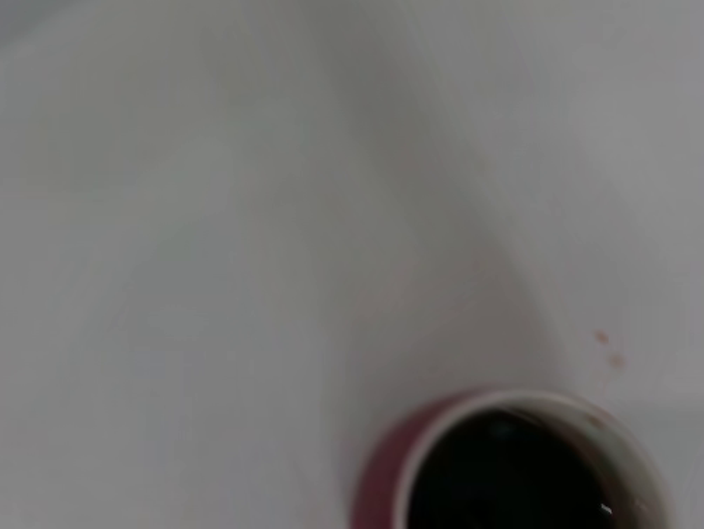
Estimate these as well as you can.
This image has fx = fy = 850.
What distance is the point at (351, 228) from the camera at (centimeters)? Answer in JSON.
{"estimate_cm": 34.7}
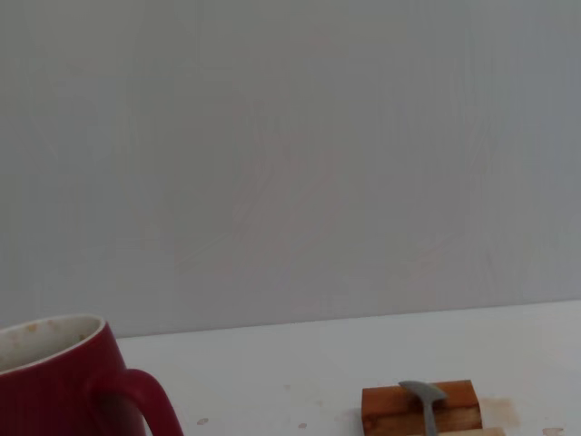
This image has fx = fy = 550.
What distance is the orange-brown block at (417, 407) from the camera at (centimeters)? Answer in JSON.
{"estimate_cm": 28.4}
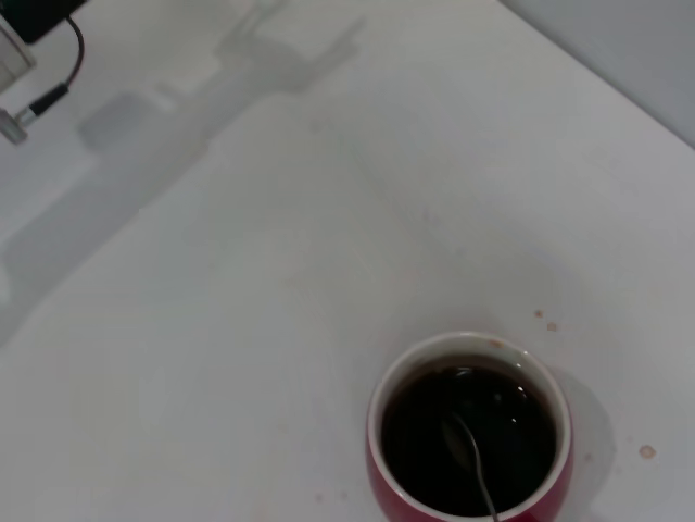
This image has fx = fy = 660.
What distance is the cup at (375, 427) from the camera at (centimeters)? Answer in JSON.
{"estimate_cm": 26.9}
